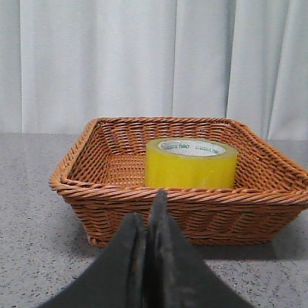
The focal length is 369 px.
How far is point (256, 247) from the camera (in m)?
0.353
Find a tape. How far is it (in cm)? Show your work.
Position in the image: (190, 163)
Edge pixels: (145, 161), (237, 164)
Apparent size = sqrt((237 - 145)^2 + (164 - 161)^2) = 92 px
True size ≈ 10.7 cm
Distance from the camera = focal length * true size / apparent size = 369 * 10.7 / 92 = 42.9 cm
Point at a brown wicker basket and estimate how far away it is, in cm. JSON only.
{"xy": [135, 191], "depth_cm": 30.0}
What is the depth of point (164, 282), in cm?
8.0
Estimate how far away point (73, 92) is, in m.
0.770
